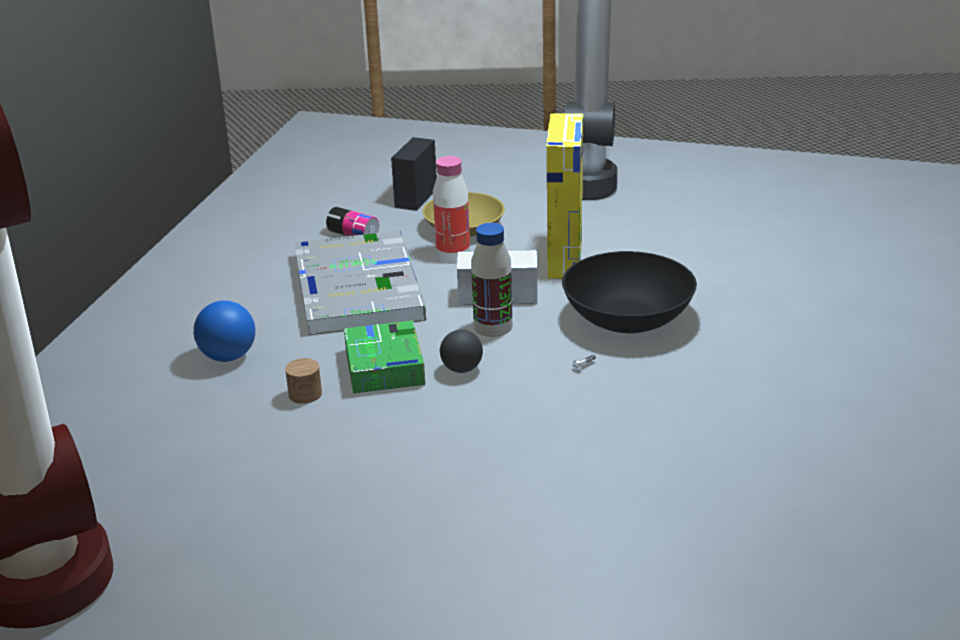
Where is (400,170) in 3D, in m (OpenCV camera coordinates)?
(-0.104, -0.196, 1.741)

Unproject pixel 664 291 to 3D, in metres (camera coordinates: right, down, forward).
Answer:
(0.212, -0.033, 1.525)

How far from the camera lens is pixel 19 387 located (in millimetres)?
1014

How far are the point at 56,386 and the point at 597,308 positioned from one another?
23.68 inches

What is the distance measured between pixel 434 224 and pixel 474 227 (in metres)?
0.057

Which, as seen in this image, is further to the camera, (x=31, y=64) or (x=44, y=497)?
(x=31, y=64)

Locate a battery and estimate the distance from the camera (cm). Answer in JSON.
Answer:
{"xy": [351, 222], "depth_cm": 168.0}

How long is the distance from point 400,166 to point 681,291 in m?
0.440

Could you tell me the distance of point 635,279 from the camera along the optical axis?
1.546 m

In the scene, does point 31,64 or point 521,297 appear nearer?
point 521,297

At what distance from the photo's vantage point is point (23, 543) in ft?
3.527

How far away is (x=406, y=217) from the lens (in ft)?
5.737

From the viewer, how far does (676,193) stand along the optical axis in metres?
1.786

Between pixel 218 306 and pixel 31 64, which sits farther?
pixel 31 64

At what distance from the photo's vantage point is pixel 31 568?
109.9 cm

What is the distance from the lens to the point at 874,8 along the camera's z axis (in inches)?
172.37

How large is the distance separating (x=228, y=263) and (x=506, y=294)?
1.294 feet

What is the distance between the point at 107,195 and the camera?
183.7 cm
